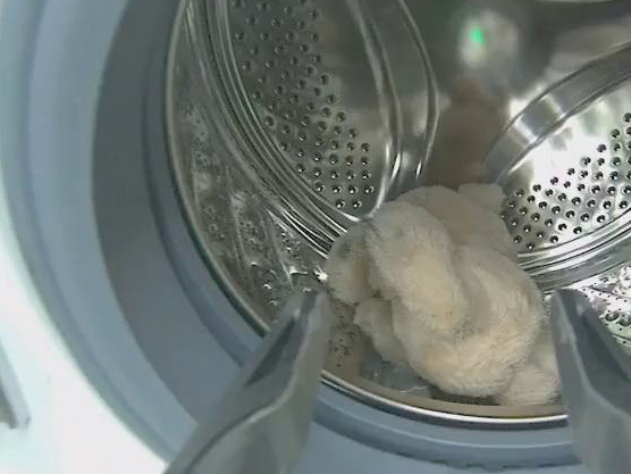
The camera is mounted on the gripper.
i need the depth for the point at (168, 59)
Roughly 22 centimeters.
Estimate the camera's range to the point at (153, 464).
Roughly 23 centimeters.
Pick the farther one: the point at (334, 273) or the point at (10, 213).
The point at (334, 273).
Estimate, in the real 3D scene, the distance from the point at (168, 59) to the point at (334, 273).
Roughly 18 centimeters.
